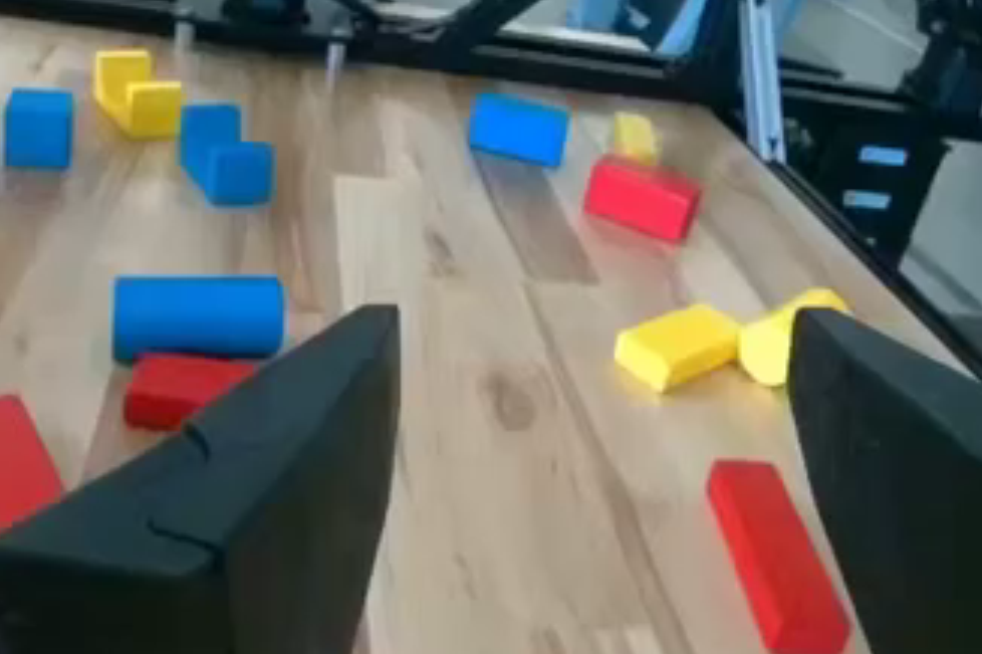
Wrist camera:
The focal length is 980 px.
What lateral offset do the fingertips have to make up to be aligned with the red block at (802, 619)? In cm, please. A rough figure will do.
Maybe 8 cm to the right.
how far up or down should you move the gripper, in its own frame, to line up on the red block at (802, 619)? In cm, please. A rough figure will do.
The TCP, moving up or down in gripper coordinates to center on the red block at (802, 619), needs to go 18 cm down.
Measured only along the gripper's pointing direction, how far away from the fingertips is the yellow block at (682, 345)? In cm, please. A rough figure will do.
Roughly 29 cm ahead of the tips.
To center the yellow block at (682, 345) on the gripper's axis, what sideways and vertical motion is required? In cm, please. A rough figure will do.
In the tool frame, pointing the fingers straight at the yellow block at (682, 345) calls for a shift of 6 cm to the right and 16 cm down.
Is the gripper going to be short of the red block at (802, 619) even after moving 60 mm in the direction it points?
Yes.
